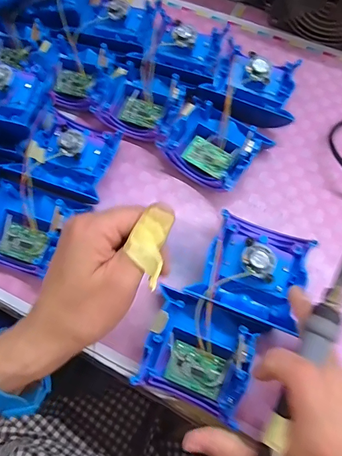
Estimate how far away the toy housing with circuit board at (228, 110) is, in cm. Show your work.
Endpoints: (299, 60), (197, 183)
True span ≈ 16.4 cm
Span in the image = √((299 - 197)² + (183 - 60)²) = 160 px
Focal length ≈ 380 px
Distance from the camera = focal length · true span / span in the image = 380 · 16.4 / 160 = 38.9 cm
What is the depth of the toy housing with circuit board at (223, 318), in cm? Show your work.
Endpoints: (264, 228), (188, 401)
True span ≈ 15.6 cm
Span in the image = √((264 - 188)² + (401 - 228)²) = 189 px
Distance from the camera = focal length · true span / span in the image = 380 · 15.6 / 189 = 31.4 cm
